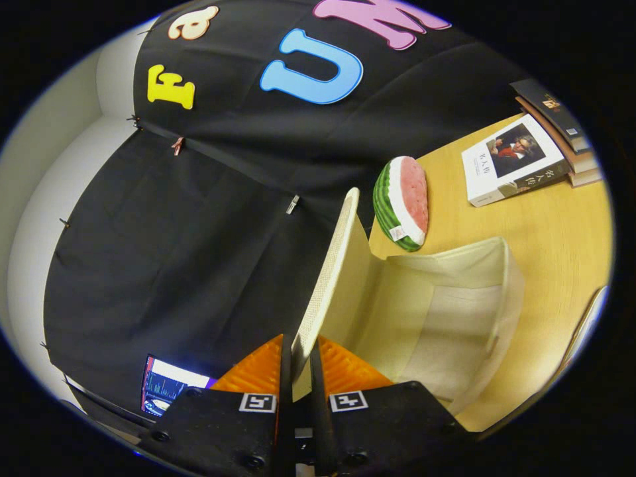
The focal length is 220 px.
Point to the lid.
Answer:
(328, 278)

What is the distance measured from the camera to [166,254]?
85.5 centimetres

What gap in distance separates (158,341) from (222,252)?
60.7 centimetres

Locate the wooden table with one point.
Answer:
(560, 232)

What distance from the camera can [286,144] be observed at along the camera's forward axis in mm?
869

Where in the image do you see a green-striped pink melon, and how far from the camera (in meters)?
(404, 202), 0.484 meters

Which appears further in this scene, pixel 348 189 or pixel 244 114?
pixel 348 189

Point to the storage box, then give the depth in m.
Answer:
(467, 312), 0.297 m

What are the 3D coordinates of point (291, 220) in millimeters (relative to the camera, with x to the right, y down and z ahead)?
(-135, -109, 1120)

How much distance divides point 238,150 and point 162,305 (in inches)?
37.76

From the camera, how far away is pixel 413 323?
356 millimetres

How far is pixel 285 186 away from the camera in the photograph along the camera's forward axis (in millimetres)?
1114

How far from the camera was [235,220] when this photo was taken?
1.027 meters

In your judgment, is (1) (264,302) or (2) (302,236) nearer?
(1) (264,302)

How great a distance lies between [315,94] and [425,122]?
15.06 inches

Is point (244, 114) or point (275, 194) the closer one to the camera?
point (244, 114)

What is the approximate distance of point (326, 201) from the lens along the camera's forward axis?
1.126m

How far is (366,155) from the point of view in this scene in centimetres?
78.2

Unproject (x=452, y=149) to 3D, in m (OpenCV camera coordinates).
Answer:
(0.412, -0.311, 0.515)

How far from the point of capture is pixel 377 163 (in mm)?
800

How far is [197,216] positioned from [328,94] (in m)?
0.866
